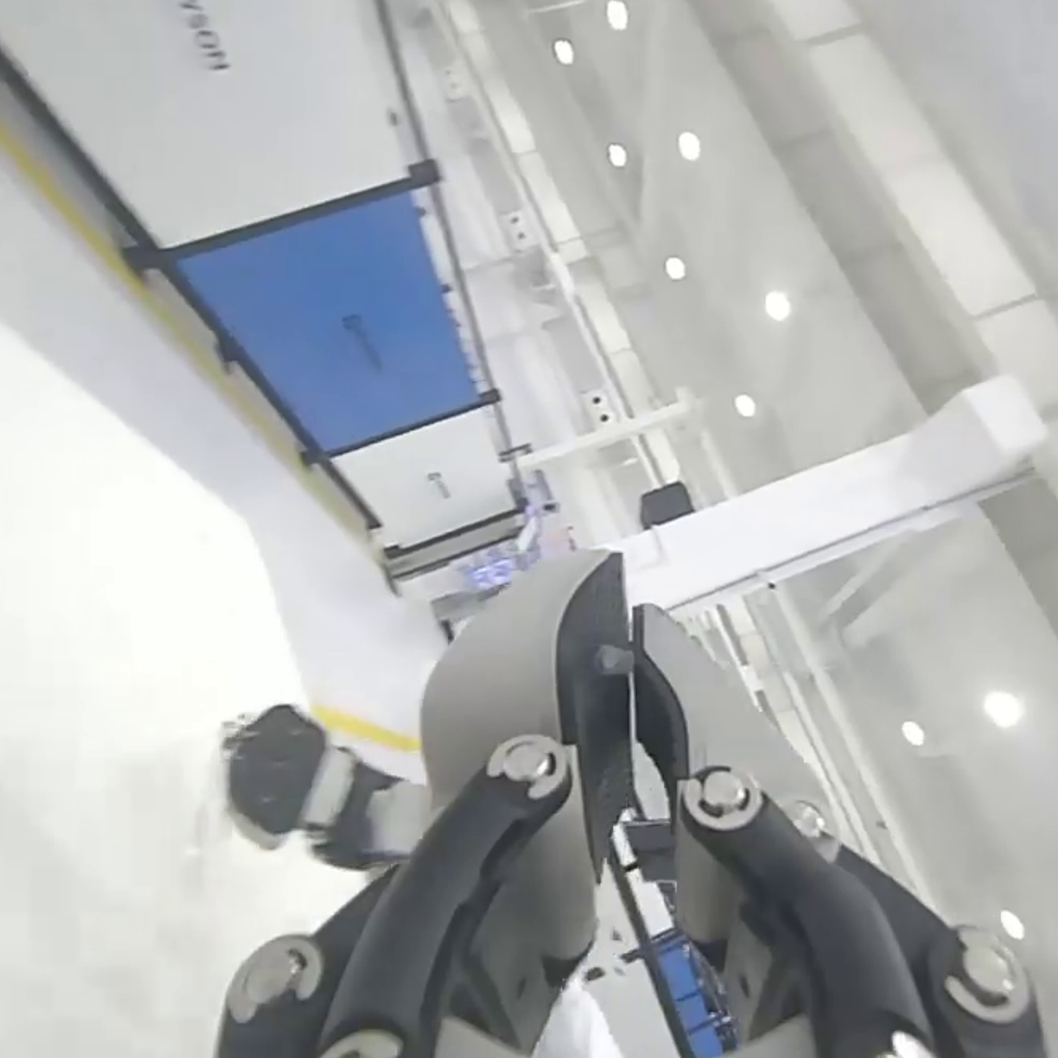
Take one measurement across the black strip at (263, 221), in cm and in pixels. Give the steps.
Real size ≈ 73.6 cm
Edge pixels: (161, 252), (437, 169)
Size in pixels = √((437 - 161)² + (252 - 169)²) = 288 px
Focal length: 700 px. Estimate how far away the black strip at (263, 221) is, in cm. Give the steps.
Depth = focal length × real size / size in pixels = 700 × 73.6 / 288 = 178.9 cm
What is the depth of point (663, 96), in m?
4.543
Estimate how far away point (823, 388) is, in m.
4.346
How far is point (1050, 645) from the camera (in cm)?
351.2
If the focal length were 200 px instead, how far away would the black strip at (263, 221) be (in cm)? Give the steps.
Depth = focal length × real size / size in pixels = 200 × 73.6 / 288 = 51.1 cm
